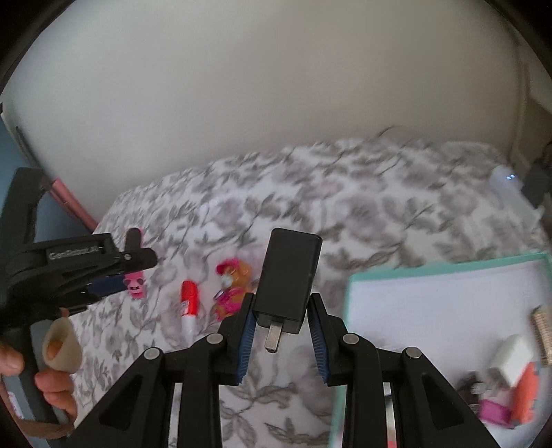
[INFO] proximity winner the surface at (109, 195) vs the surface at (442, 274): surface at (442, 274)
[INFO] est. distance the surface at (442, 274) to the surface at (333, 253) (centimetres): 12.5
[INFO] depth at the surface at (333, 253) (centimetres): 23.6
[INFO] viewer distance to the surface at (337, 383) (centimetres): 6.5
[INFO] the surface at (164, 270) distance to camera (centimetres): 31.8
